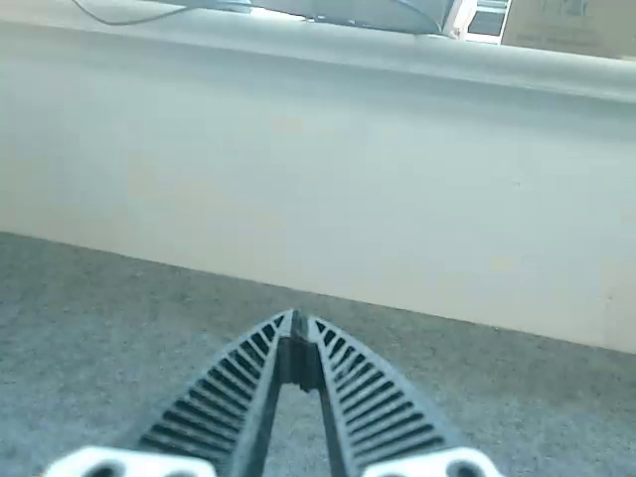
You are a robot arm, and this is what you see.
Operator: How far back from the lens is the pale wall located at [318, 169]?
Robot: approximately 17.6 in
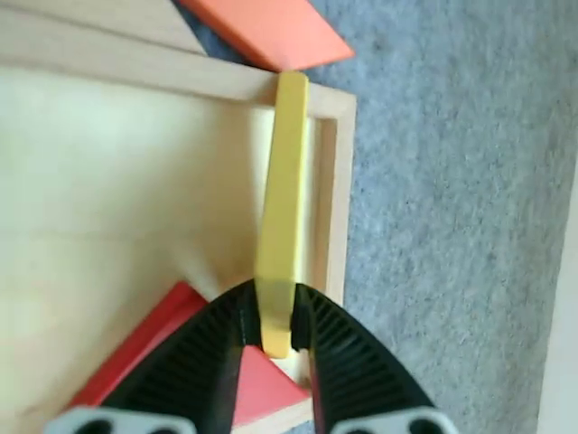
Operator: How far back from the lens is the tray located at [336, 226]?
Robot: approximately 5.8 in
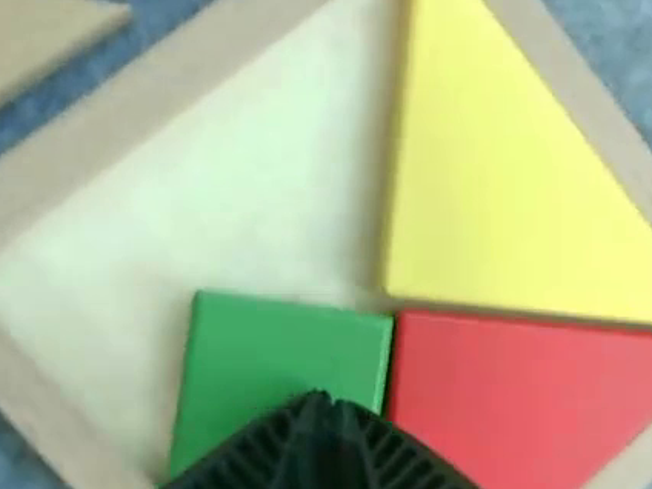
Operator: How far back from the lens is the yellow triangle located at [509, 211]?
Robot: approximately 5.0 in
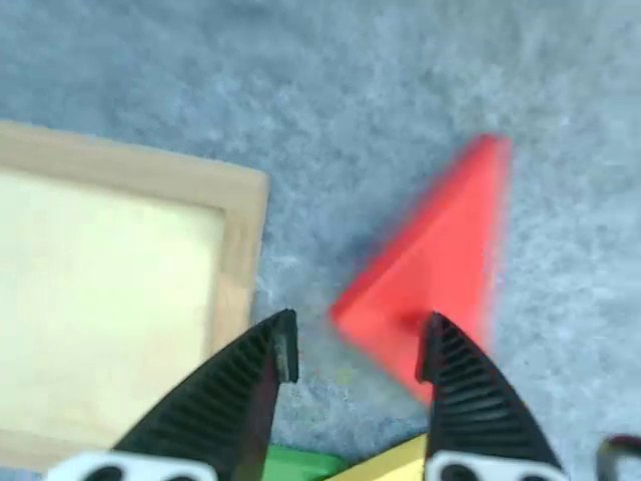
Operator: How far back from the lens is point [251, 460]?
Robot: approximately 3.3 in
